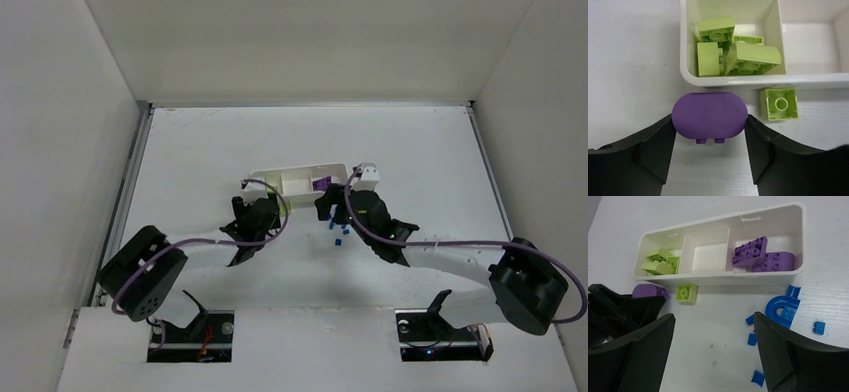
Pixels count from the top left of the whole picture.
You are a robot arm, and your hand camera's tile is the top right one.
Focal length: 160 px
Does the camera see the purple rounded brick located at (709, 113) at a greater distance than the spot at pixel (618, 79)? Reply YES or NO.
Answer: NO
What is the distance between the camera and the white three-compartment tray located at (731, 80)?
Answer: 117 mm
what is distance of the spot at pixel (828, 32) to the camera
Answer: 192 mm
